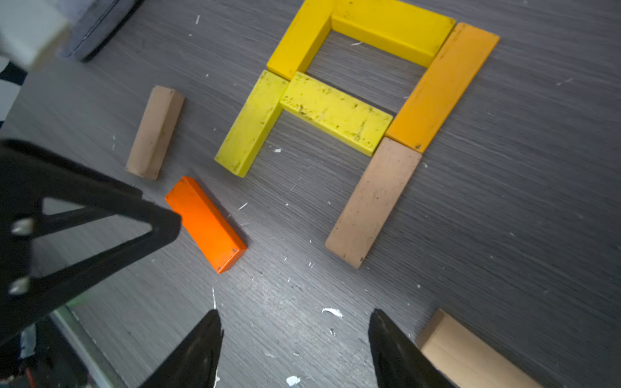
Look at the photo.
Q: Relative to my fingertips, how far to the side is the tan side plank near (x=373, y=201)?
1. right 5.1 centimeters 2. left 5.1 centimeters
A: 1
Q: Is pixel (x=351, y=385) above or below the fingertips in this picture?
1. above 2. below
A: 2
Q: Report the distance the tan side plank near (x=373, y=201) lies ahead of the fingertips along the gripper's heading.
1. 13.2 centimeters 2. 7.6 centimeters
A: 2
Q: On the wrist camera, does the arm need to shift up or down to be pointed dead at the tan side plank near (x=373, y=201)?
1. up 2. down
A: 1
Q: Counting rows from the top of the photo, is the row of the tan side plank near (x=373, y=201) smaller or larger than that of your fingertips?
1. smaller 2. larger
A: 1
